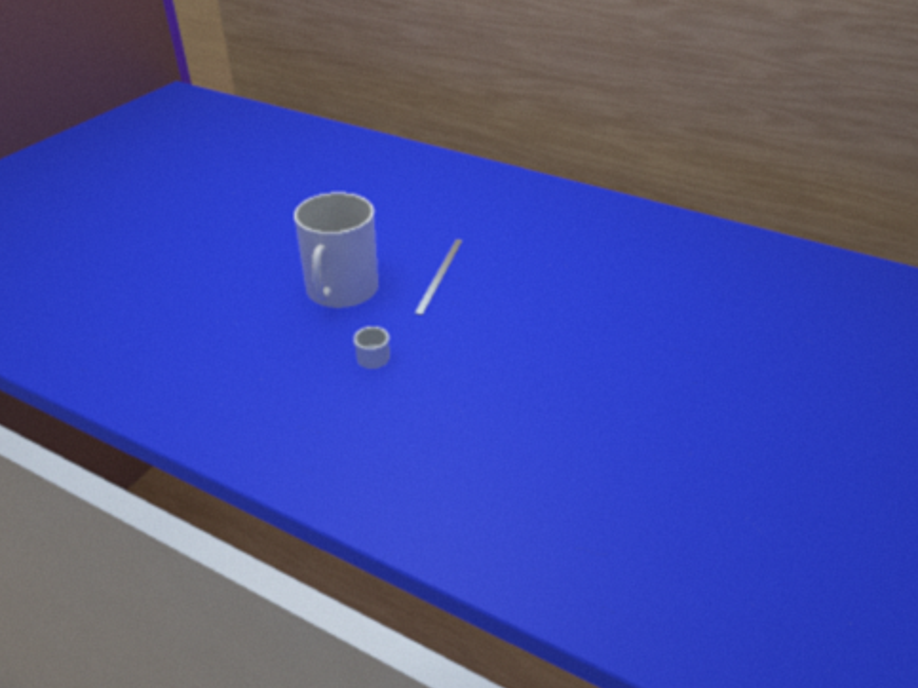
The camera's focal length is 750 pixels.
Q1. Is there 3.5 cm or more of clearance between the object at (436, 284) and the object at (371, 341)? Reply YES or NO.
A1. YES

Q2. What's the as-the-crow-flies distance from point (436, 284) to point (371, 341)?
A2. approximately 14.5 cm

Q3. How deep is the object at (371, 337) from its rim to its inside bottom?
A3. approximately 2.5 cm

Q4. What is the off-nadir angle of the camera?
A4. approximately 49°

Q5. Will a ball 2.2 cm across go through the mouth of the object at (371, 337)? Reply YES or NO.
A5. YES

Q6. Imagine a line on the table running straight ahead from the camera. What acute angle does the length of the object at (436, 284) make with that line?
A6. approximately 16°

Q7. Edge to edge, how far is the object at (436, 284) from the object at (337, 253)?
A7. approximately 6.5 cm

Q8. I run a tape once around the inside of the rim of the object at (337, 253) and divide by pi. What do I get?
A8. approximately 9.0 cm

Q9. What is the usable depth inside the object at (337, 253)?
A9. approximately 10.9 cm

